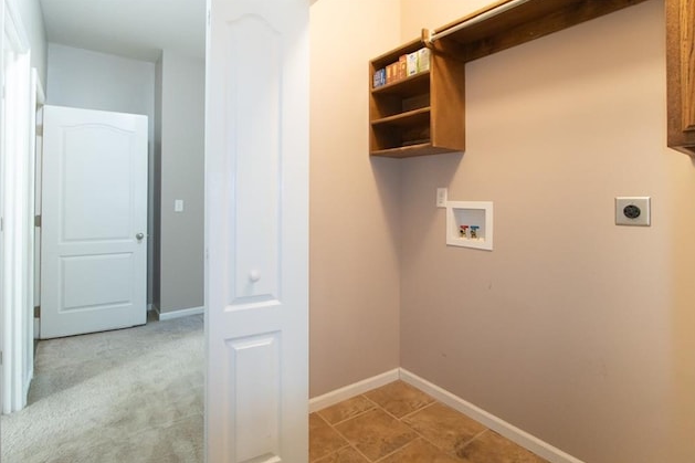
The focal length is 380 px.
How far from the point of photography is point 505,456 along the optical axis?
1806 mm

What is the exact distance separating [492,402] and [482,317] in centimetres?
45

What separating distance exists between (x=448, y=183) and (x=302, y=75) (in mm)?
1083

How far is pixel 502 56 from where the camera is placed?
193 cm

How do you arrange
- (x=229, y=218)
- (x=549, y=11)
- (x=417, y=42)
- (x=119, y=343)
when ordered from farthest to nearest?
(x=119, y=343)
(x=417, y=42)
(x=549, y=11)
(x=229, y=218)

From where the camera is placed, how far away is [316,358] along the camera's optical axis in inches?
88.4

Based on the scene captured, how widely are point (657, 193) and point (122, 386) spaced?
10.1 ft

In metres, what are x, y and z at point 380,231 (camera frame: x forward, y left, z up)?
(2.47, -0.22, 0.00)

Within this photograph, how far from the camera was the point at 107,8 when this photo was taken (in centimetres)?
309

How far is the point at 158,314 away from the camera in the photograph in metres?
4.04

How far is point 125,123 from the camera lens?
3.70 m

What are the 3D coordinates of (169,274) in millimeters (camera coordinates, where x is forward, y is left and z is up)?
(4020, 1879, -454)

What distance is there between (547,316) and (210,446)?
1.55 metres

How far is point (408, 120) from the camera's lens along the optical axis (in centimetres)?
224

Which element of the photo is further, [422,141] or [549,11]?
[422,141]

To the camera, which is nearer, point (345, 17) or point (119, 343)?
point (345, 17)

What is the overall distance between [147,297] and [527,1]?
441 centimetres

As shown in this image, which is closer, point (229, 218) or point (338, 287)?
point (229, 218)

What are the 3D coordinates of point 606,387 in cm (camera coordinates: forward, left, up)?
(160, -109, -66)

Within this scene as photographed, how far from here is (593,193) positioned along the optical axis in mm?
1611

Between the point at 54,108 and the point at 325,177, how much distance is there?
2821mm

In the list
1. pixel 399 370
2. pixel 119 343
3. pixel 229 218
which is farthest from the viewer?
pixel 119 343

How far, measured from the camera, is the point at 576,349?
5.54ft
